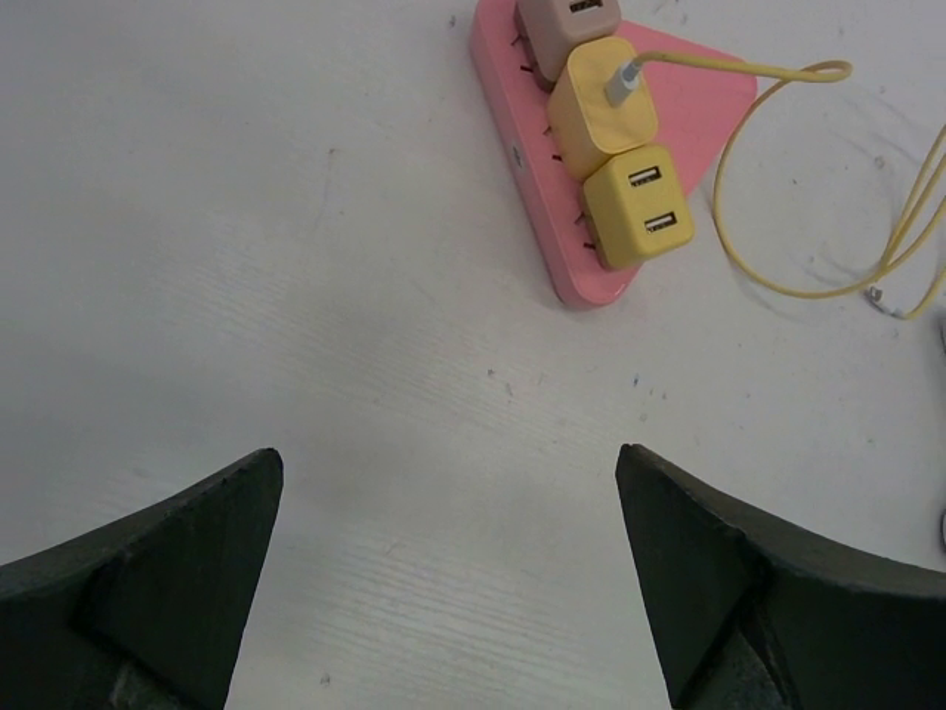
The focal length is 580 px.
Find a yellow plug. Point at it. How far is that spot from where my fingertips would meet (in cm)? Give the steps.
Where the fingertips would meet: at (450, 455), depth ≈ 14.8 cm
Yellow plug: at (639, 218), depth ≈ 21.4 cm
Ahead = object depth - fingertip depth = 21.4 - 14.8 = 6.6 cm
Right of the fingertips ≈ 6.6 cm
Down from the fingertips ≈ -7.7 cm
Straight-line distance = √(ahead² + right² + down²) = √(6.6² + 6.6² + (-7.7)²) = 12.1 cm
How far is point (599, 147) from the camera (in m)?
0.21
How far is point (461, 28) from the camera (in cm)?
28.0
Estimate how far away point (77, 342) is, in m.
0.23
